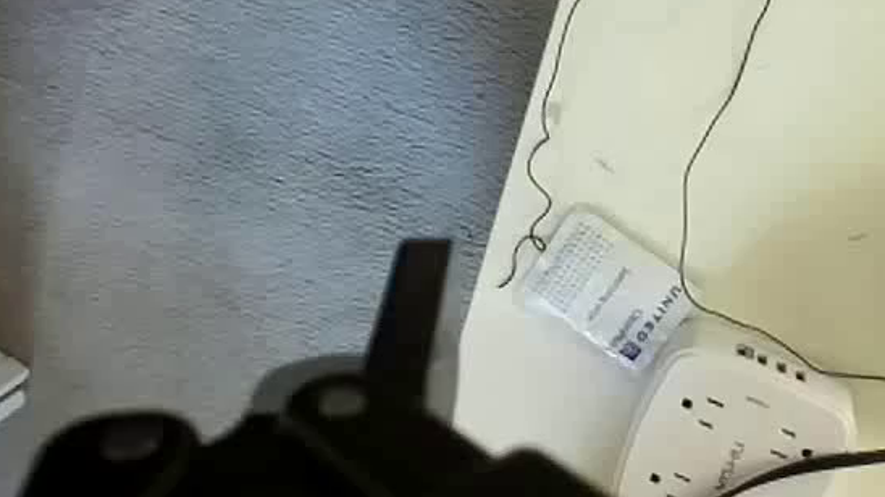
Fingers open to 2 inches. Is the flat white printed packet too wide for them?
A: No
B: Yes
Answer: B
Image-space vertical direction of the flat white printed packet relative to the white outlet box @ [729, 433]: up or down?
A: down
B: up
Answer: B
